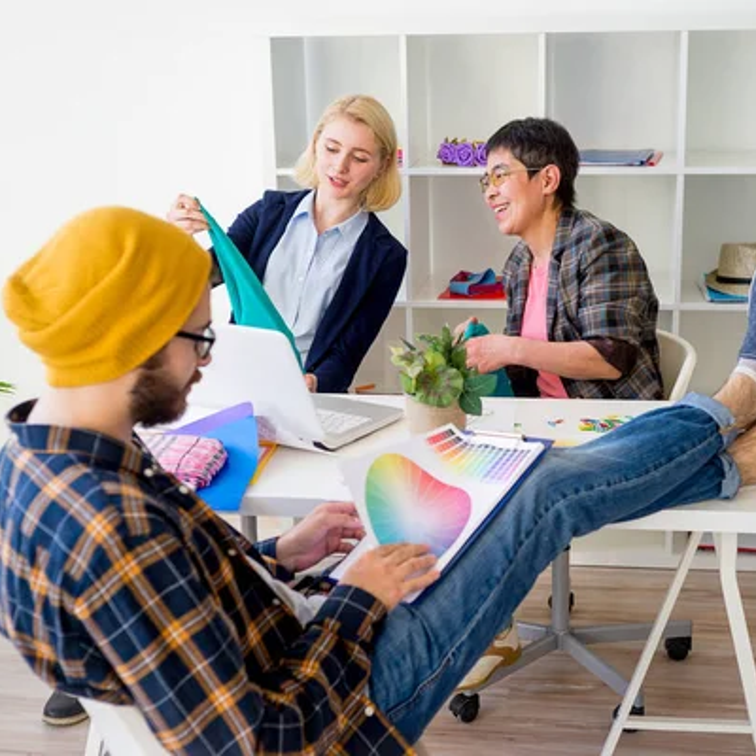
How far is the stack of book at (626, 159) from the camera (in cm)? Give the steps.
Endpoints: (579, 157), (661, 158)
Real size ≈ 23.2 cm
Apparent size = √((661 − 579)² + (158 − 157)²) = 82 px
Focal length ≈ 1310 px
Depth = focal length × real size / apparent size = 1310 × 23.2 / 82 = 370.6 cm
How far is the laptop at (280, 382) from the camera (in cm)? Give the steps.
Endpoints: (215, 339), (400, 418)
Real size ≈ 35.2 cm
Apparent size = √((400 − 215)² + (418 − 339)²) = 201 px
Depth = focal length × real size / apparent size = 1310 × 35.2 / 201 = 229.4 cm
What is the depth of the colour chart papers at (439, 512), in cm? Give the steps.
Endpoints: (344, 465), (546, 451)
Real size ≈ 31.2 cm
Apparent size = √((546 − 344)² + (465 − 451)²) = 202 px
Depth = focal length × real size / apparent size = 1310 × 31.2 / 202 = 202.3 cm
